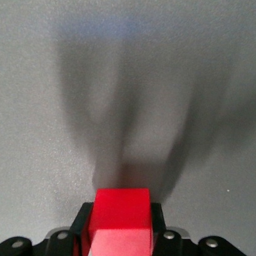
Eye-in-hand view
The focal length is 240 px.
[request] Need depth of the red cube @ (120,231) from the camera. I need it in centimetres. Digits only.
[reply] 12.9
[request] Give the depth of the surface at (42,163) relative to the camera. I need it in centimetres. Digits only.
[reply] 15.6
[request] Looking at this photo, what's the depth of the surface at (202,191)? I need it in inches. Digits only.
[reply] 6.4
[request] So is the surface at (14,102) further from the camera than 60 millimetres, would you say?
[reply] yes
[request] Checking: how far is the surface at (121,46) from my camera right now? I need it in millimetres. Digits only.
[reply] 125
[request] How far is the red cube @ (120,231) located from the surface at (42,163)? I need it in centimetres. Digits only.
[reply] 6.6
